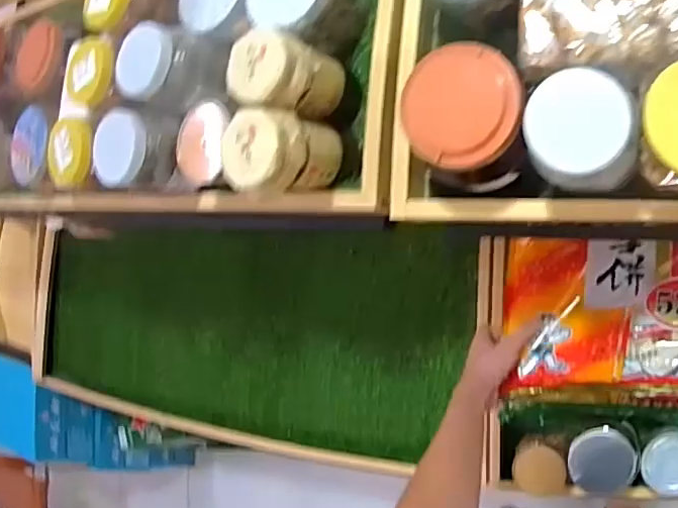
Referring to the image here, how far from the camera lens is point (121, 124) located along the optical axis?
583 mm

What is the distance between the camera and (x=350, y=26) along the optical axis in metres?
0.615

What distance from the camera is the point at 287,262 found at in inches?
44.26

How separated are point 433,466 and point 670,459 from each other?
37.7 centimetres

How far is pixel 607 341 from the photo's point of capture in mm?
672

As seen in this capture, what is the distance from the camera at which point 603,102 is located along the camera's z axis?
1.203 ft

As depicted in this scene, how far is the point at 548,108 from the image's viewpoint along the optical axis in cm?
38.2

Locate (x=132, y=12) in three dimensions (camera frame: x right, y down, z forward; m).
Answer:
(-0.253, -0.251, 0.638)

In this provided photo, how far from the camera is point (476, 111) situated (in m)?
0.446

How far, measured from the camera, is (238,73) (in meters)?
0.526

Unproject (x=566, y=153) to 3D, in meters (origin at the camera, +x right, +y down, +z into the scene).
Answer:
(0.148, -0.067, 0.385)

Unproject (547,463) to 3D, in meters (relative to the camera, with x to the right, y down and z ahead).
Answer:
(0.252, 0.274, 0.739)

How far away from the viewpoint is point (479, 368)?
2.244 ft
